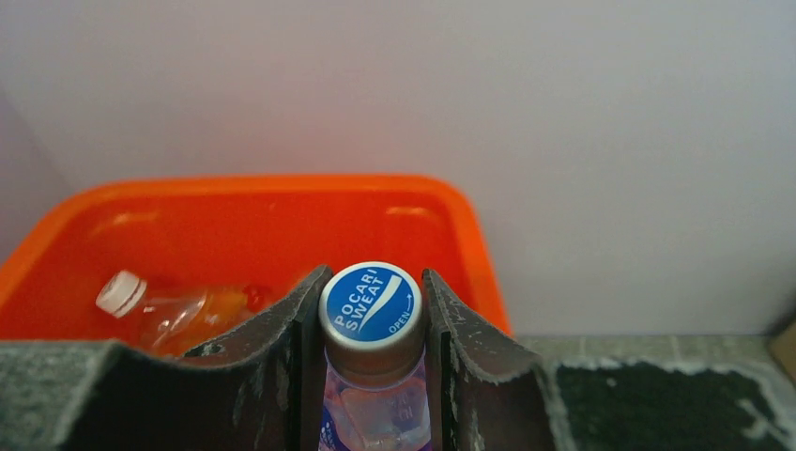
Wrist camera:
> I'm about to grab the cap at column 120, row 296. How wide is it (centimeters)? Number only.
2.5
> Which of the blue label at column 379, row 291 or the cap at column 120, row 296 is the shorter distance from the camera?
blue label
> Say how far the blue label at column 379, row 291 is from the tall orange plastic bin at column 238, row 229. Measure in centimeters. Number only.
24.0
